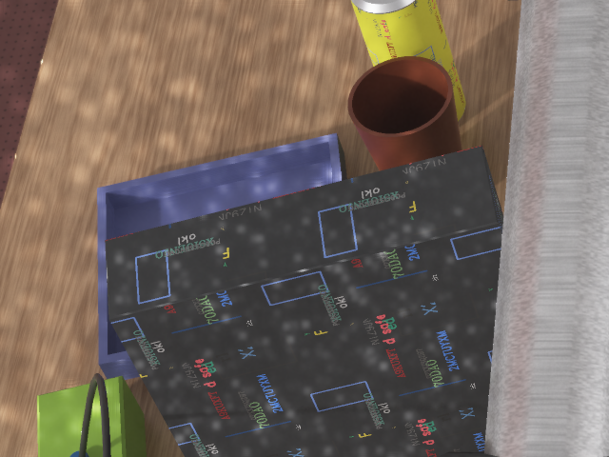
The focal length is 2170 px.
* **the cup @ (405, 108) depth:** 57.0 inches
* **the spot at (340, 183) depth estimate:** 44.0 inches
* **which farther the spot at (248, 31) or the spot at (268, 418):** the spot at (248, 31)
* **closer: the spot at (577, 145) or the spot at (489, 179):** the spot at (577, 145)
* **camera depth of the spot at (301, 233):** 43.4 inches
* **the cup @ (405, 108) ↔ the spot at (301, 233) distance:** 14.3 inches
